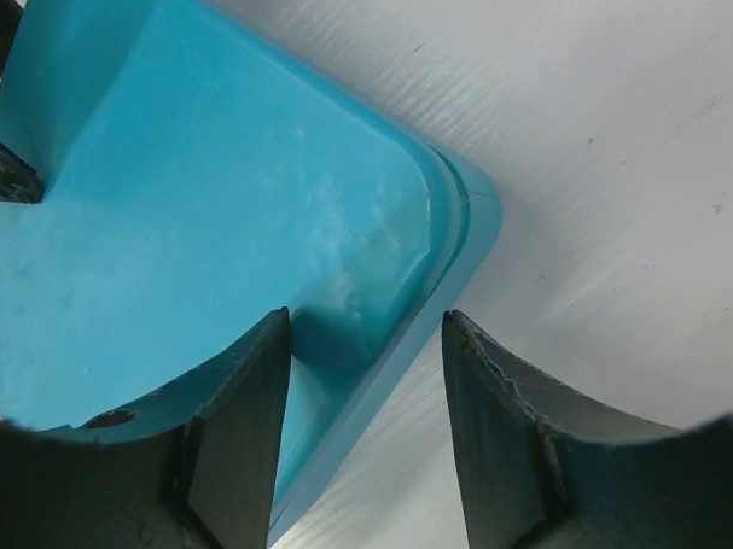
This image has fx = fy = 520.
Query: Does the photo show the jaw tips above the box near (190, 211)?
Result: No.
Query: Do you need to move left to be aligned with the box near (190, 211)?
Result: Yes
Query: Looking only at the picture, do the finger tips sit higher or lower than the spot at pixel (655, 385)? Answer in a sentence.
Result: In the picture, the finger tips appear higher than the spot at pixel (655, 385).
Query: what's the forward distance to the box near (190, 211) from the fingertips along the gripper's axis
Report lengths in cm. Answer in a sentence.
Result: To be level with the box near (190, 211), the gripper must still advance 3.5 cm.
